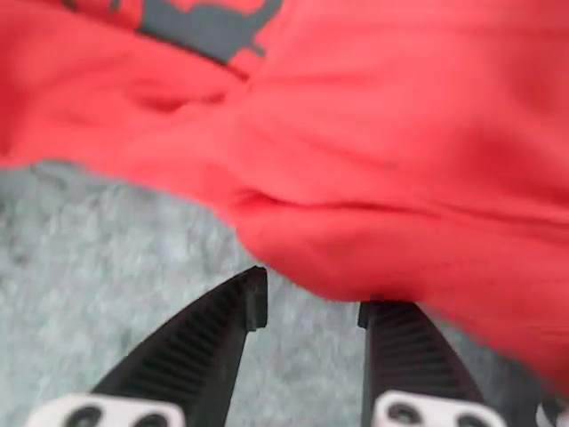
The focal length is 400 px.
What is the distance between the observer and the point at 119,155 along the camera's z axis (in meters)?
0.111

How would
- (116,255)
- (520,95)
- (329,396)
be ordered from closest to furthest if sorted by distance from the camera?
(520,95), (116,255), (329,396)

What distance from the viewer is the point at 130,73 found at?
107 mm

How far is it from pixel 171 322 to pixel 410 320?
6.2cm

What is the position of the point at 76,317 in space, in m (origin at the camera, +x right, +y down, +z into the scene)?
(-0.077, 0.037, 0.143)

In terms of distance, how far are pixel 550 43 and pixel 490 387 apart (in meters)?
0.128

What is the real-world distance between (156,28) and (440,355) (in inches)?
4.34

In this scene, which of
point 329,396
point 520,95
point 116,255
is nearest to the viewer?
point 520,95

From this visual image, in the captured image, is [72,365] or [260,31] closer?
[260,31]

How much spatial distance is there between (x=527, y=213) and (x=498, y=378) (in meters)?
0.082

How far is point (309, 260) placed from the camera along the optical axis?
12.0cm

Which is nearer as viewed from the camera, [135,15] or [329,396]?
[135,15]

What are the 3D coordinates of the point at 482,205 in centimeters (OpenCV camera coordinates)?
(5.3, -0.2, 11.2)

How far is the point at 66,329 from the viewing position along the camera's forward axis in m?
0.144

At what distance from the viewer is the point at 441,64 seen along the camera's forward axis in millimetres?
100

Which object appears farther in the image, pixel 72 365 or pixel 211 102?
pixel 72 365

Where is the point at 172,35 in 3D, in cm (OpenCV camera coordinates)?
(-3.3, -4.9, 11.0)

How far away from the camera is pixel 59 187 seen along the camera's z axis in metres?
0.129

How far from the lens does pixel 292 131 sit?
0.109 meters

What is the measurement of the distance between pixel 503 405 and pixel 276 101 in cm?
15.1

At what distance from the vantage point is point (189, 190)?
0.119 m

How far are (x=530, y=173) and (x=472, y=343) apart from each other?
0.076 meters

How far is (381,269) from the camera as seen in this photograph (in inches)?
4.69
